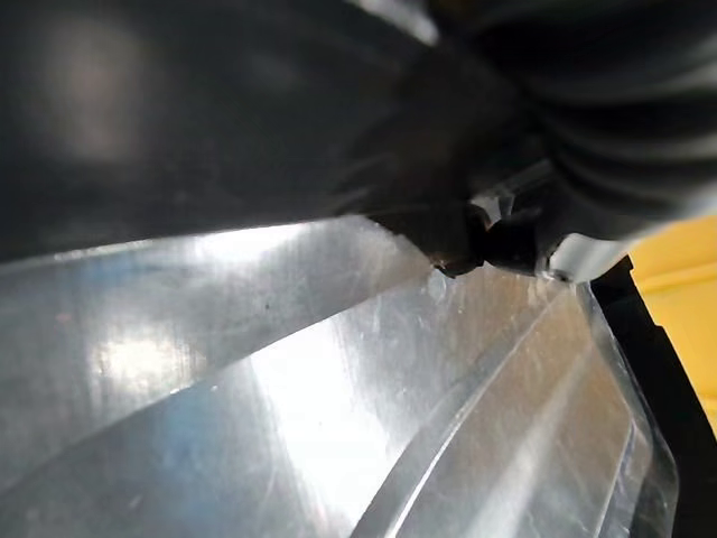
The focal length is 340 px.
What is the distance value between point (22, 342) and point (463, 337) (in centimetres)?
10.0

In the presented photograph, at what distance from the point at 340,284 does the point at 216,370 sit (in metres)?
0.032

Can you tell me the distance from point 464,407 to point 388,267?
0.161ft

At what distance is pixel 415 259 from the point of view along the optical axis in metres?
0.096

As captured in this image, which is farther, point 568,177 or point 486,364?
point 486,364

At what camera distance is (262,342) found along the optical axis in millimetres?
66

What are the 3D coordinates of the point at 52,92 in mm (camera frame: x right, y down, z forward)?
(-30, -17, 31)

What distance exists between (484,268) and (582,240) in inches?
2.18

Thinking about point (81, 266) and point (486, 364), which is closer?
point (81, 266)

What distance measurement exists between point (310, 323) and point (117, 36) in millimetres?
55

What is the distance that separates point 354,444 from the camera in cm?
7.4

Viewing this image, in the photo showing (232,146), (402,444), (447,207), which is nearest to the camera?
(232,146)

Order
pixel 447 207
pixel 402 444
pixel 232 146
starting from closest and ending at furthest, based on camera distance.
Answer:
1. pixel 232 146
2. pixel 402 444
3. pixel 447 207

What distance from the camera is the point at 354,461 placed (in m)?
0.073

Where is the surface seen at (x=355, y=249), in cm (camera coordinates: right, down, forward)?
(-0.4, -0.7, 8.5)

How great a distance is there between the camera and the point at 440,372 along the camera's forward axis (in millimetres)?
98

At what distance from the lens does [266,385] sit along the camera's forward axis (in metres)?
0.065

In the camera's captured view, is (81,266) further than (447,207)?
No

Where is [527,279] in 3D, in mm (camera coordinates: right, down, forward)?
(65, 0, 141)

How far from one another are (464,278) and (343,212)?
0.050 metres

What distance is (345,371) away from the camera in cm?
7.7

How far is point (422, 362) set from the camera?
0.307ft

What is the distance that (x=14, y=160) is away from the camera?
0.036 meters
